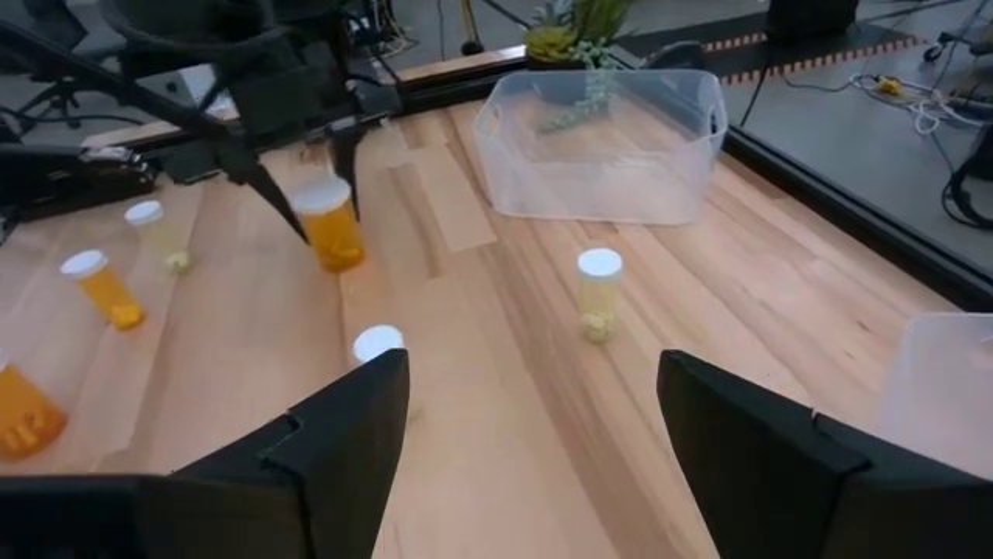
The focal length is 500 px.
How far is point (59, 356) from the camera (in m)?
0.375
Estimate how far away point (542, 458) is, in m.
0.273
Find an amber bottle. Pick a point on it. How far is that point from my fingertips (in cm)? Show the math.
Where the fingertips would meet: at (542, 367), depth ≈ 10.9 cm
Amber bottle: at (328, 222), depth ≈ 39.0 cm
Ahead = object depth − fingertip depth = 39.0 − 10.9 = 28.1 cm
Right of the fingertips ≈ -13.9 cm
Down from the fingertips ≈ -6.4 cm
Straight-line distance = √(ahead² + right² + down²) = √(28.1² + (-13.9)² + (-6.4)²) = 32.0 cm
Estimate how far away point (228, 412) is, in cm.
31.9
